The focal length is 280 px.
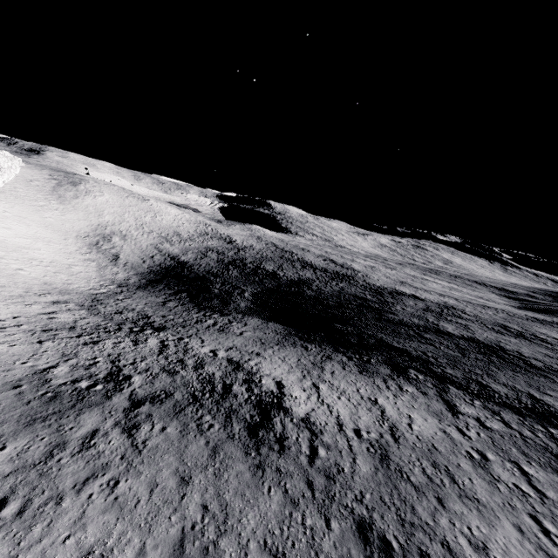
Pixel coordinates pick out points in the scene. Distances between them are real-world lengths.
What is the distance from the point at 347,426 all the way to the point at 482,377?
18593 mm

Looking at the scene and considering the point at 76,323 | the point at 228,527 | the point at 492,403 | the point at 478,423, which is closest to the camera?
the point at 228,527

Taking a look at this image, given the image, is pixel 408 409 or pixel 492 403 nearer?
pixel 408 409

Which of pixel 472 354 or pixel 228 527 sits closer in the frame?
pixel 228 527

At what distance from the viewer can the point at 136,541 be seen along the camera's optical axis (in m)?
7.87

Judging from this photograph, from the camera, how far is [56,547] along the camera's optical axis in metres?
7.37

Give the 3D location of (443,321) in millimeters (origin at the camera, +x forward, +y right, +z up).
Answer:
(46938, 27649, -7114)

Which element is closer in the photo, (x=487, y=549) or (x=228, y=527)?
(x=228, y=527)

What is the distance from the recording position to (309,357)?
27.4m

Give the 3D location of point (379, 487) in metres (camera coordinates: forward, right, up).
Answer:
(11.48, 4.15, -8.60)

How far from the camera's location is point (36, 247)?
5206 cm

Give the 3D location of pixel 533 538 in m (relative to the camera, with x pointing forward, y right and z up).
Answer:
(10.25, 9.34, -9.53)

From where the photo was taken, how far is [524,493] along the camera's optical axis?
491 inches

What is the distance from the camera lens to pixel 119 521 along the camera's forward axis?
834cm

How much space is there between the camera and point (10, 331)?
2156 cm

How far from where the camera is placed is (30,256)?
47.2 metres

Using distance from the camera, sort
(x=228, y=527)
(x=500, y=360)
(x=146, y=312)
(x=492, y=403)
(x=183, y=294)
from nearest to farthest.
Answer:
(x=228, y=527) < (x=492, y=403) < (x=500, y=360) < (x=146, y=312) < (x=183, y=294)

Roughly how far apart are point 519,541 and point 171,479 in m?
12.7

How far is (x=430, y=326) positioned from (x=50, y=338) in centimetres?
4633

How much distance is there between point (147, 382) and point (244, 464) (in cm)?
900

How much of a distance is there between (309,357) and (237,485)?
691 inches

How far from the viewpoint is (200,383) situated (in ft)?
60.6

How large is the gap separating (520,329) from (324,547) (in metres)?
57.2
